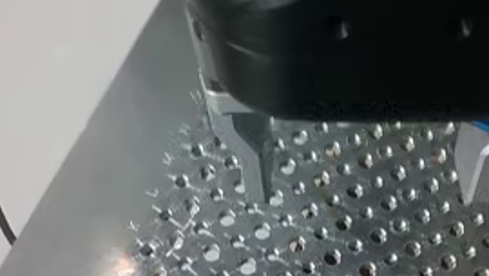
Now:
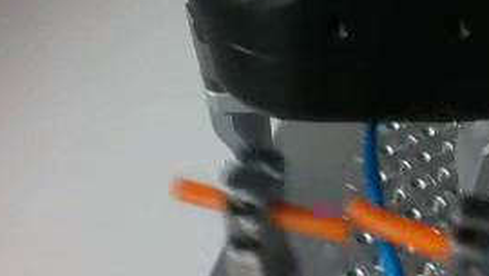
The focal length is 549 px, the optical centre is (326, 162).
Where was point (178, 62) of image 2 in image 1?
out of view
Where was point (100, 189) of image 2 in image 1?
out of view
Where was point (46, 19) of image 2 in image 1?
out of view
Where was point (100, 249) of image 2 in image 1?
out of view
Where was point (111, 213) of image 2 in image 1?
out of view
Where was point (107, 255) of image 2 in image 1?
out of view
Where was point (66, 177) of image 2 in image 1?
out of view
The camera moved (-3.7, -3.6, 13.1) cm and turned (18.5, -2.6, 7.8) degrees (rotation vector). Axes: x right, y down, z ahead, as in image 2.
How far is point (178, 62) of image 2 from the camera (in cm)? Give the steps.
In image 1: out of view, so can't triangulate
Estimated depth ~ 35.3 cm
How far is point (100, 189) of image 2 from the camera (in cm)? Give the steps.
In image 1: out of view, so can't triangulate
Estimated depth ~ 27.9 cm
